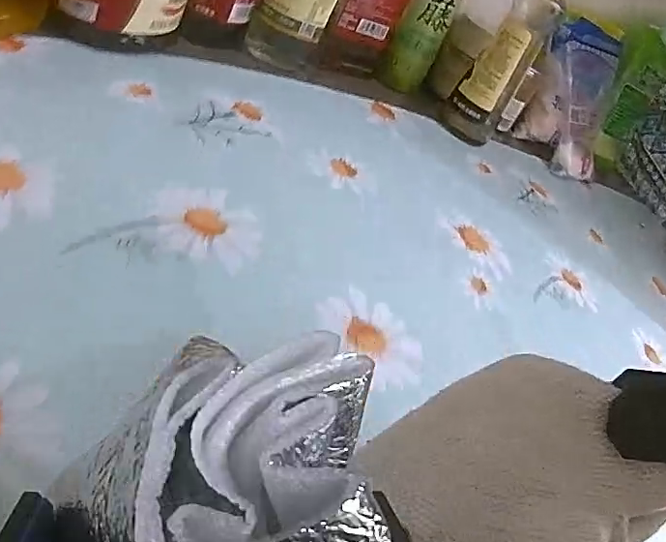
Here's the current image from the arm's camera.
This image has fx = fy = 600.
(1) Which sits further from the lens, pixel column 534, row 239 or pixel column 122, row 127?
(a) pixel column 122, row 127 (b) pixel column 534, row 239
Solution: (b) pixel column 534, row 239
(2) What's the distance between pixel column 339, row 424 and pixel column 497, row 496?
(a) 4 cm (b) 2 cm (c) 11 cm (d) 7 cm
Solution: (d) 7 cm
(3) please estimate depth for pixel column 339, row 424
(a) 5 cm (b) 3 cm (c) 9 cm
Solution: (c) 9 cm
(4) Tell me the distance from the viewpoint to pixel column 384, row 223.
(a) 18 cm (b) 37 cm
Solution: (b) 37 cm
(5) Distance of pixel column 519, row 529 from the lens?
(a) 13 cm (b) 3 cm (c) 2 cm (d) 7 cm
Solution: (a) 13 cm
